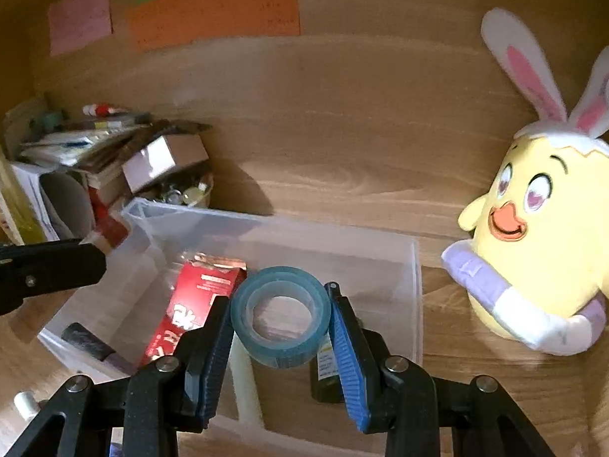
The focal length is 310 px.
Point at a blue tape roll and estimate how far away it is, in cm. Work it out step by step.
Location: (277, 280)
Opposite edges: (242, 342), (324, 290)
Size in the image = √((324 − 242)² + (342 − 290)²) = 97 px
Physical size ≈ 3.7 cm
Distance from the camera = focal length × physical size ÷ size in the image = 310 × 3.7 ÷ 97 = 11.8 cm
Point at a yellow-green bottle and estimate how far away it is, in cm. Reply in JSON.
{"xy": [16, 202], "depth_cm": 27.6}
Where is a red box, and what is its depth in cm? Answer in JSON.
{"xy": [205, 278], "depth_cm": 25.8}
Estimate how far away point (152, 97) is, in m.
0.332
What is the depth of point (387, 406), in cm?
6.5
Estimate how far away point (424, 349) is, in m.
0.218
